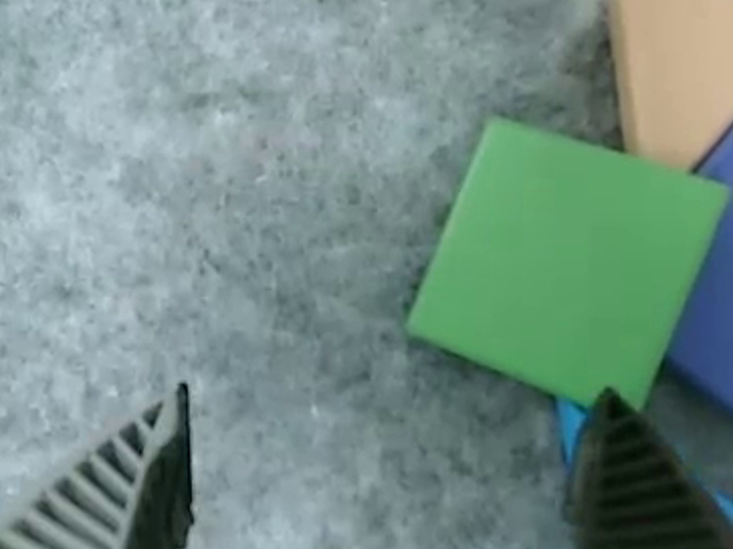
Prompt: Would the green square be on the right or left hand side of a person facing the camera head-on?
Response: left

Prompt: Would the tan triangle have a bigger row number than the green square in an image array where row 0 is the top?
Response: no

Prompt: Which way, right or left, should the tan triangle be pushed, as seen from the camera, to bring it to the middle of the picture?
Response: left

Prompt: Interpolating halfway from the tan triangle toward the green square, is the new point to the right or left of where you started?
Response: left

